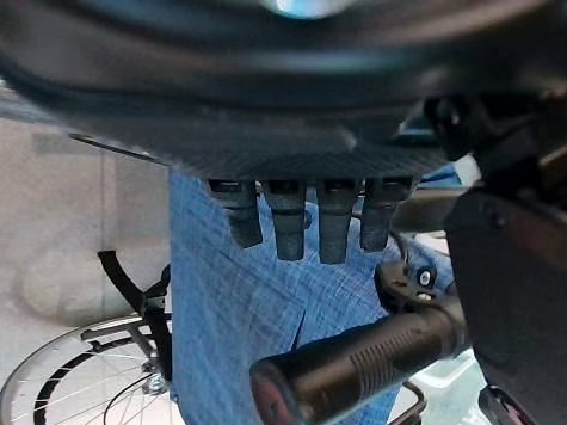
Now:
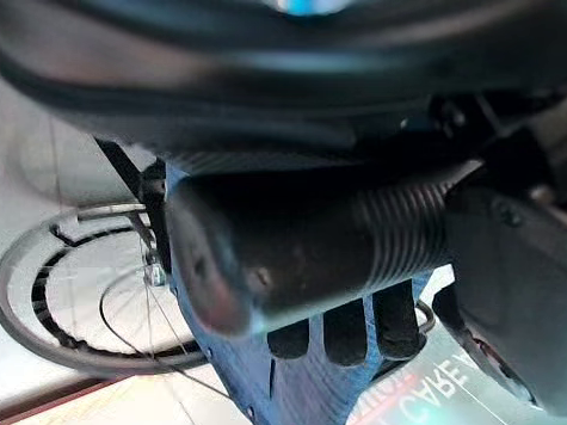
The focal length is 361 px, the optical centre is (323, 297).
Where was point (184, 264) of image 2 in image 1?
on the gripper
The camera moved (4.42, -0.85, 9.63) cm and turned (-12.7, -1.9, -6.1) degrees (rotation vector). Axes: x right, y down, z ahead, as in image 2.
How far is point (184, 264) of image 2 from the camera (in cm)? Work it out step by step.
Same point in image 1: it moves with the camera, so can't triangulate
Estimated depth ≈ 7.3 cm
